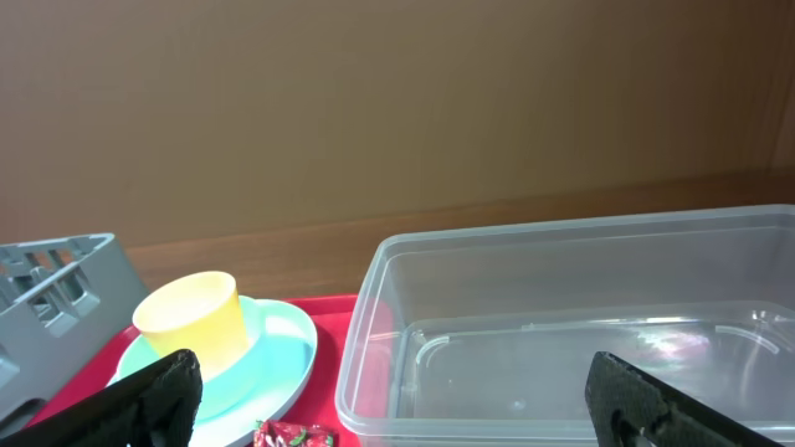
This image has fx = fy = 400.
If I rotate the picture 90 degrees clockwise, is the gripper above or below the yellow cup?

below

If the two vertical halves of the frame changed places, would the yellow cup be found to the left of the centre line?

no

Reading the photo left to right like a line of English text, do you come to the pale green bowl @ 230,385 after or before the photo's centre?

before

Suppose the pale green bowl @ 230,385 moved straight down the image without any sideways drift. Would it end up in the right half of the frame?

no

